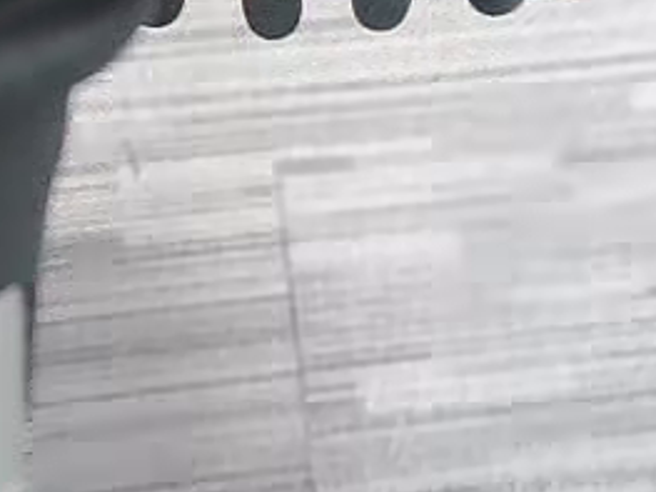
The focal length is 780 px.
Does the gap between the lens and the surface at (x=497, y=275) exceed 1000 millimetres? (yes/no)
no
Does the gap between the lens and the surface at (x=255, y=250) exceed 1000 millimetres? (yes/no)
no
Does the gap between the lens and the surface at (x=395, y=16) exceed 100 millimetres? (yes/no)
yes
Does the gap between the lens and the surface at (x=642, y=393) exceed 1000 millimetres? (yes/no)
no
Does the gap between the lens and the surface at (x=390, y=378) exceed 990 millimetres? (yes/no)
no
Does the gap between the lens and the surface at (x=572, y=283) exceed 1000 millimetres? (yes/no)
no
